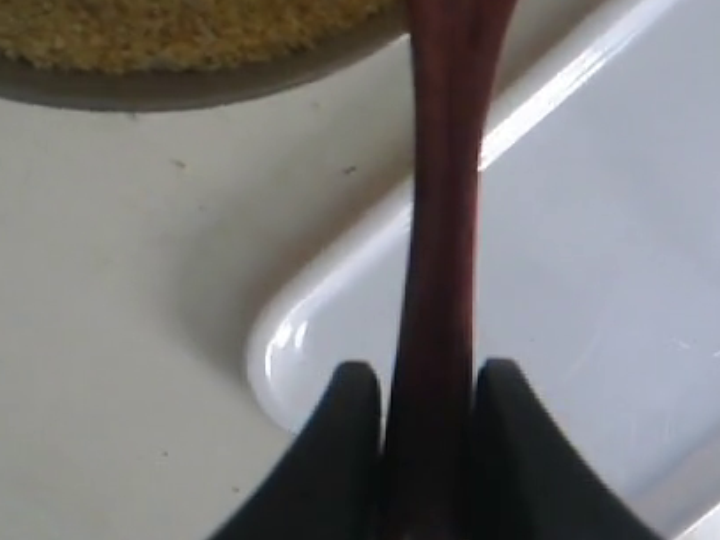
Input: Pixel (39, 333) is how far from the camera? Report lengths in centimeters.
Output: Depth: 23.2cm.
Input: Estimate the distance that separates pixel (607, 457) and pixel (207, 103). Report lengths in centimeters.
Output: 22.7cm or so.
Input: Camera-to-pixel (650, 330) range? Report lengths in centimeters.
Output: That's 28.3cm.
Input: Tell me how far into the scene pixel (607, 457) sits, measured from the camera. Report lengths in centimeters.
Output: I'd say 31.1cm.
